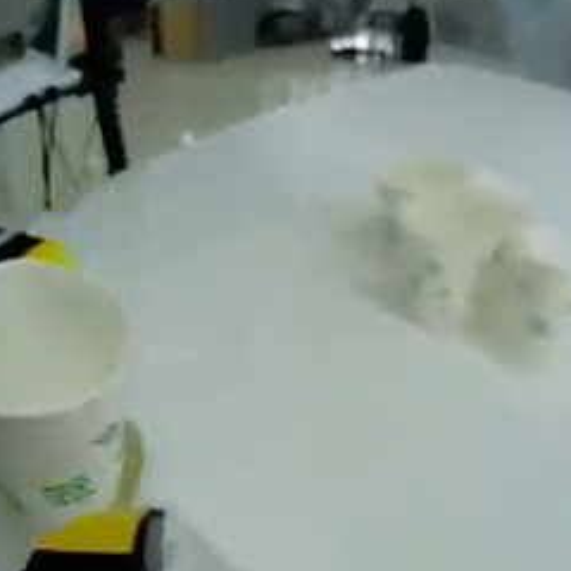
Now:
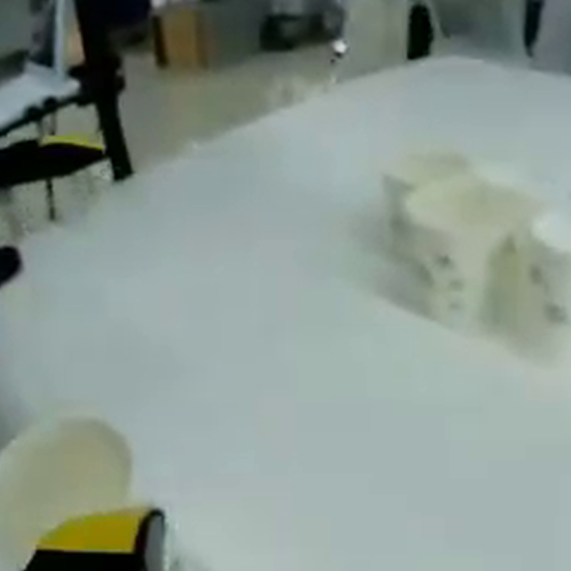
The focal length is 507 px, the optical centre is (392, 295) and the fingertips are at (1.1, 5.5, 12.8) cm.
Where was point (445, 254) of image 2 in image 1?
[436, 263]
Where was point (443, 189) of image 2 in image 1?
[436, 197]
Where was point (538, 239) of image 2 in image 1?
[527, 251]
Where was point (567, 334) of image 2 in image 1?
[552, 347]
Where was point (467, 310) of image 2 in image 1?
[455, 319]
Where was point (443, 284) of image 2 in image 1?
[433, 292]
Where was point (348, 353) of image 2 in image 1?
[338, 355]
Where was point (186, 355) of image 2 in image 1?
[180, 349]
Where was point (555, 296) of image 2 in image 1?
[541, 309]
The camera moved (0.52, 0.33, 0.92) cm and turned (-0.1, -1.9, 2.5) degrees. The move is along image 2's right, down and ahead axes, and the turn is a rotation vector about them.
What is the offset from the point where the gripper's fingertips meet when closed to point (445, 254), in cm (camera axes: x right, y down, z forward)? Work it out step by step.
Same point in image 1: (436, 263)
Lens distortion: small
Without the rotation = (436, 263) rotated by (0.1, 1.9, -2.5) degrees = (452, 260)
Shift in x = 452 − 445 = 7 px, too small to triangulate
Depth by eye ≈ 32.1 cm
Right of the camera = (x − centre x) × depth / focal length = (445 − 392) × 32.1 / 507 = 3.4 cm
Down from the camera = (y − centre y) × depth / focal length = (254 − 295) × 32.1 / 507 = -2.6 cm
From the fingertips = (right, down, depth) − fingertips = (3.4, -2.6, 32.1) − (1.1, 5.5, 12.8) = (2.3, -8.1, 19.3) cm
Is that point where the fingertips would close? no
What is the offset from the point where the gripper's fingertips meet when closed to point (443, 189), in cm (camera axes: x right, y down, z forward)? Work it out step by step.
Same point in image 1: (436, 197)
Lens distortion: small
Without the rotation = (436, 197) rotated by (0.1, 1.9, -2.5) degrees = (449, 194)
Shift in x = 449 − 443 = 6 px, too small to triangulate
Depth by eye ≈ 34.7 cm
Right of the camera ≈ 3.6 cm
Down from the camera ≈ -7.5 cm
From the fingertips = (right, down, depth) − fingertips = (3.6, -7.5, 34.7) − (1.1, 5.5, 12.8) = (2.5, -13.0, 21.9) cm
Is that point where the fingertips would close? no
